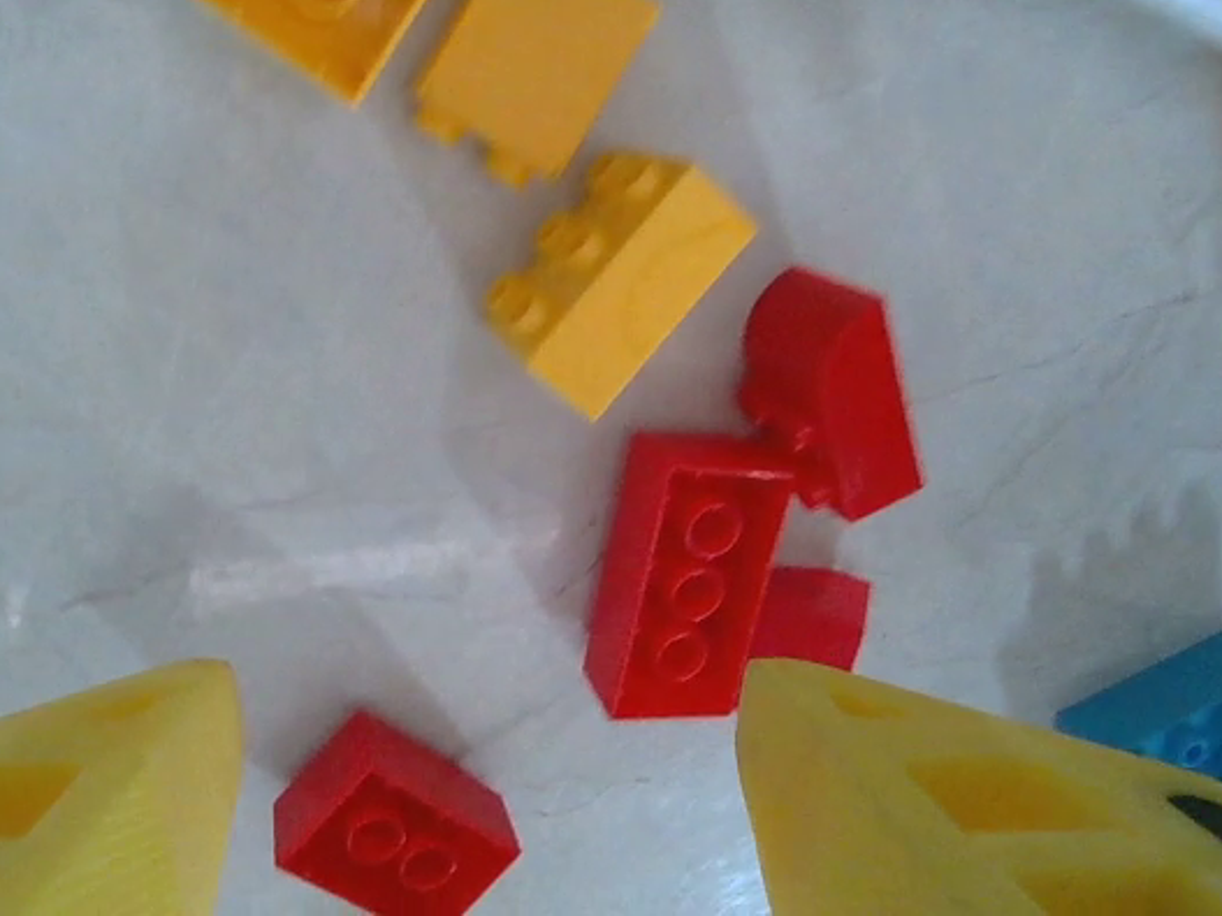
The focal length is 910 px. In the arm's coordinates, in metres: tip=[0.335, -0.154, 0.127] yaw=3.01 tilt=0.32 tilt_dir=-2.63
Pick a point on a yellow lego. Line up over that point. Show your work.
Yellow lego: pixel (622, 267)
Going straight down, the gripper lands at: (354, 401)
Gap right in the picture: about 0.045 m
Gap up in the picture: about 0.031 m
Picture right, in the arm's axes = (cos(yaw), sin(yaw)) = (cos(3.01), sin(3.01)) = (-0.991, 0.131)
Picture up, in the arm's axes = (-sin(yaw), cos(yaw)) = (-0.131, -0.991)
Move = gap right * picture right + gap up * picture up = 0.045 * (-0.991, 0.131) + 0.031 * (-0.131, -0.991) = (-0.049, -0.025) m
New position = tip + move = (0.335, -0.154) + (-0.049, -0.025) = (0.286, -0.179) m
Distance to move = sqrt((-0.049)^2 + (-0.025)^2) = 0.055 m
Already lined up (within 0.02 m)? 0.055 >= 0.02, so no
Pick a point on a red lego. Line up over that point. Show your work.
Red lego: pixel (699, 515)
Going straight down, the gripper lands at: (354, 401)
Gap right in the picture: about 0.073 m
Gap up in the picture: about -0.028 m
Picture right, in the arm's axes = (cos(yaw), sin(yaw)) = (cos(3.01), sin(3.01)) = (-0.991, 0.131)
Picture up, in the arm's axes = (-sin(yaw), cos(yaw)) = (-0.131, -0.991)
Move = gap right * picture right + gap up * picture up = 0.073 * (-0.991, 0.131) + (-0.028) * (-0.131, -0.991) = (-0.069, 0.037) m
New position = tip + move = (0.335, -0.154) + (-0.069, 0.037) = (0.266, -0.117) m
Distance to move = sqrt((-0.069)^2 + 0.037^2) = 0.078 m
Already lined up (within 0.02 m)? 0.078 >= 0.02, so no
